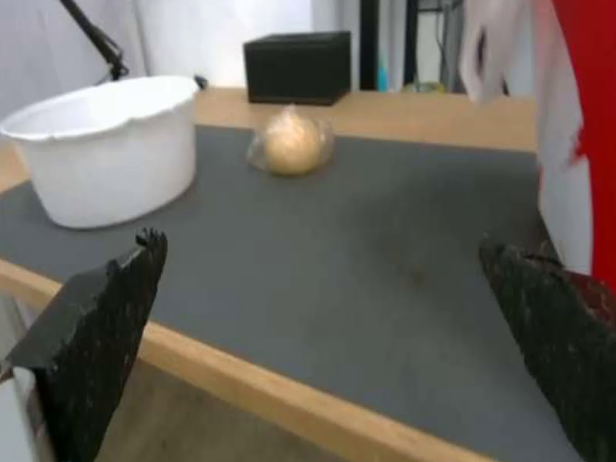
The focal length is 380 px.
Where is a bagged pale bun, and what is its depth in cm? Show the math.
Position in the image: (293, 143)
Edge pixels: (260, 129), (324, 163)
Span in the image = √((324 − 260)² + (163 − 129)²) = 72 px
Real span ≈ 9.4 cm
Distance from the camera = focal length × real span / span in the image = 380 × 9.4 / 72 = 49.6 cm
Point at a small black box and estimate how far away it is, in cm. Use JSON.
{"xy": [298, 64], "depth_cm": 74.4}
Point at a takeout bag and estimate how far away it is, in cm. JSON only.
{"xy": [606, 122], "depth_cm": 17.1}
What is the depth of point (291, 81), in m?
0.765
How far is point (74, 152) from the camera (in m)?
0.390
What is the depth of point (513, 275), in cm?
10.5
